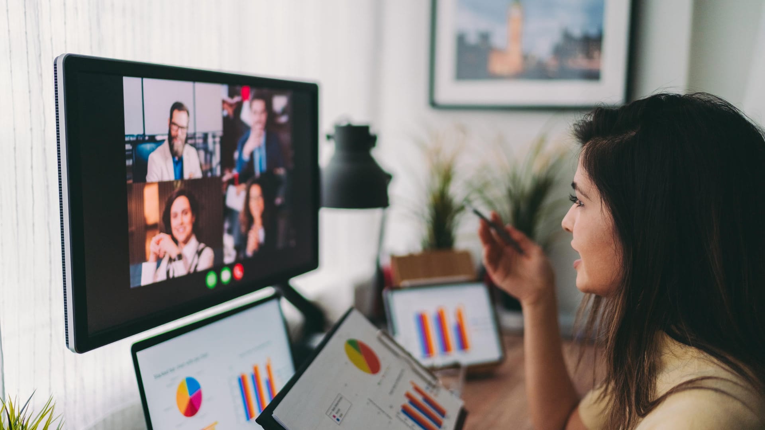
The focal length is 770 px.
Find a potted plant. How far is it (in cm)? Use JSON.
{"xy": [524, 193], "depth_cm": 182.9}
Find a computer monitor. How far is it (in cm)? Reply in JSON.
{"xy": [178, 190], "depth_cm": 103.1}
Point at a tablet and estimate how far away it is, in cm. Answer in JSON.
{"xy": [215, 369], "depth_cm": 108.4}
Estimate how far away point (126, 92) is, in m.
0.955
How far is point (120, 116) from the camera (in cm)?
94.9
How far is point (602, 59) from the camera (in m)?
1.789
